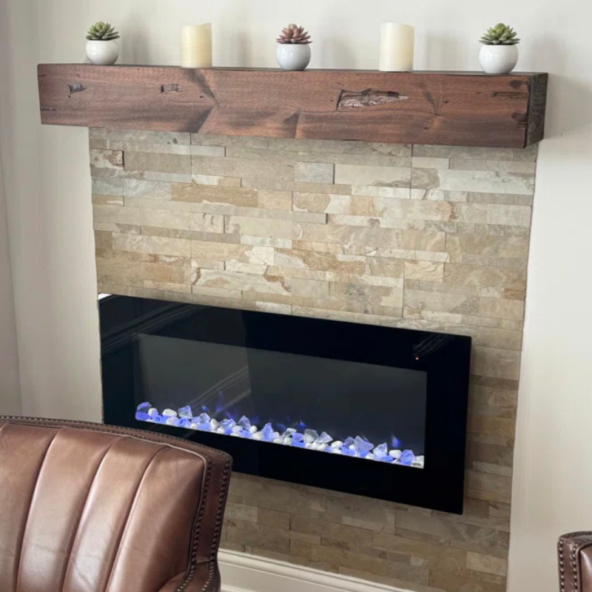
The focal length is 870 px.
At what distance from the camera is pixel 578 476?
2371mm

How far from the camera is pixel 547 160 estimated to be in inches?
86.9

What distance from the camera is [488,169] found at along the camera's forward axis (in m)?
2.26

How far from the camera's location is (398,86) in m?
2.09

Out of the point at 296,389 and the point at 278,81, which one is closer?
the point at 278,81

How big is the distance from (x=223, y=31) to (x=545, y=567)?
1768mm

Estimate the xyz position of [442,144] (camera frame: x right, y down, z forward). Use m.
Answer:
(0.35, -0.36, 2.08)

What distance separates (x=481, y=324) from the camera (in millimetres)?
2371

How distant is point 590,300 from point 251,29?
1.17 m

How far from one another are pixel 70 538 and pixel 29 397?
1176mm

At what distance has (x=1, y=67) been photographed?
275cm

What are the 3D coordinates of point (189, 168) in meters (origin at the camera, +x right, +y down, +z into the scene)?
(-0.32, -0.38, 2.59)

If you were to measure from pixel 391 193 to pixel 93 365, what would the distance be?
1.21 metres

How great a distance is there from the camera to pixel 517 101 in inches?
78.1

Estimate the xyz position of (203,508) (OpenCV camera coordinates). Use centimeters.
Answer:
(-20, 46, 190)

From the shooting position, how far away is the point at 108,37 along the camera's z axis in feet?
7.97

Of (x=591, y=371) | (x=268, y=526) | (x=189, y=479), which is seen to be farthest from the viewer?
(x=268, y=526)

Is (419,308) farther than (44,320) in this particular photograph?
No

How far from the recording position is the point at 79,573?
1941mm

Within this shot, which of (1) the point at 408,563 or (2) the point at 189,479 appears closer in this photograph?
(2) the point at 189,479

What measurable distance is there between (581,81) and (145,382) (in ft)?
5.12

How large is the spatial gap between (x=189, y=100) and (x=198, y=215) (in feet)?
1.39

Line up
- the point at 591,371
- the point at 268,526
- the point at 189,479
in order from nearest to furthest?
the point at 189,479, the point at 591,371, the point at 268,526
